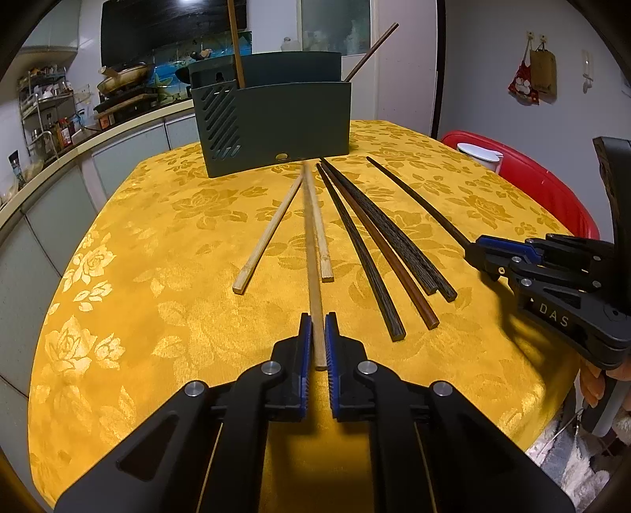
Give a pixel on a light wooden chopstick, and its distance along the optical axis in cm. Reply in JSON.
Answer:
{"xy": [311, 244], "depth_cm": 18.1}

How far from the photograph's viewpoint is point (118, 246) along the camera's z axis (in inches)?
7.58

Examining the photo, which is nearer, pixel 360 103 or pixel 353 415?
pixel 353 415

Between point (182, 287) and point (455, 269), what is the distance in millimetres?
199

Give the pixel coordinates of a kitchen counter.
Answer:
(59,158)

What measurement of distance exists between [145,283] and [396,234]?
0.655ft

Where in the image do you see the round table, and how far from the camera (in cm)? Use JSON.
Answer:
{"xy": [157, 276], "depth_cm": 16.0}

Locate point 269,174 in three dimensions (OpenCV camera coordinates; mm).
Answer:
(-57, -110, 288)

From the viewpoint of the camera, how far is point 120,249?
0.616 feet

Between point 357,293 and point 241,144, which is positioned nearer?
point 357,293

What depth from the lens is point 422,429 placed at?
5.7 centimetres

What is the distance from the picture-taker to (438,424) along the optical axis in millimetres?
51

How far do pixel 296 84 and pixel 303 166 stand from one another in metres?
0.112

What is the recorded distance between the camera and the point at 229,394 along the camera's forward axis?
6.7 cm

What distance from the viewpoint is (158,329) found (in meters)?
0.126

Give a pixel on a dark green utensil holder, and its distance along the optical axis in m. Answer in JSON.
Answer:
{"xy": [276, 118], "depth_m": 0.268}

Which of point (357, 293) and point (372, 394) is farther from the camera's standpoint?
point (357, 293)

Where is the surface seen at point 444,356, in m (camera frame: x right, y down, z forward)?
(0.071, 0.051, 0.112)

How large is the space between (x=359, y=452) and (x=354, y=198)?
0.210 meters

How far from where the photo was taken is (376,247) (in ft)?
0.582

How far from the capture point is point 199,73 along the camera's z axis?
19.6 cm
